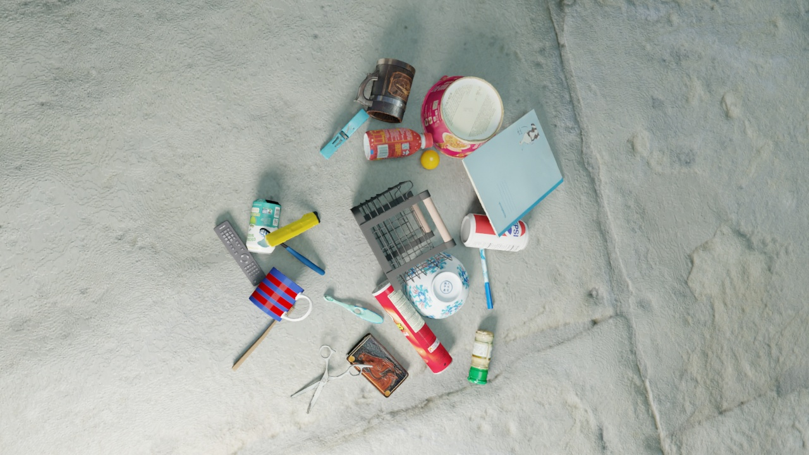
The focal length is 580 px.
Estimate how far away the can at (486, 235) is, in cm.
122.7
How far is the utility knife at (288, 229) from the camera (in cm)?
110.4
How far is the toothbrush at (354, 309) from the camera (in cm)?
117.4
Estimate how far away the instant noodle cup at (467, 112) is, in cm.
121.2
